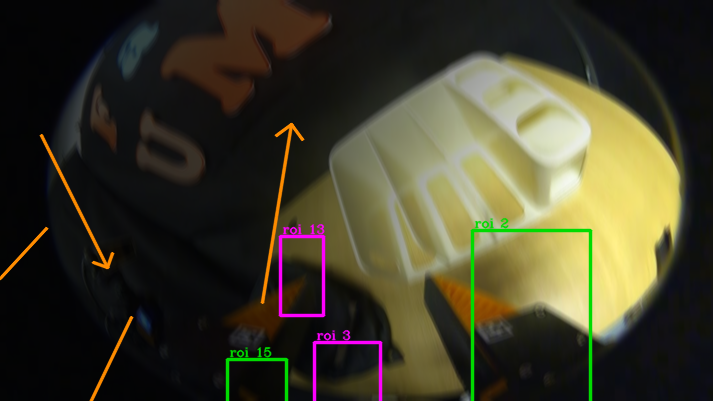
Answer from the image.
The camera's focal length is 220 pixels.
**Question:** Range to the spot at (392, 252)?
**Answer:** ~0.344 metres

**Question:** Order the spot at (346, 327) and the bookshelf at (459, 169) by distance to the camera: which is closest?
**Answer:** The spot at (346, 327)

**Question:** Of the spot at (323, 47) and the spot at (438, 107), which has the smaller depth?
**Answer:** The spot at (438, 107)

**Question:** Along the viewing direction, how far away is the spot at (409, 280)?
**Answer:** ~0.334 metres

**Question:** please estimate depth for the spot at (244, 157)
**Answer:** ~0.590 metres

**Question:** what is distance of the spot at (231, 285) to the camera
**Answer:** ~0.781 metres

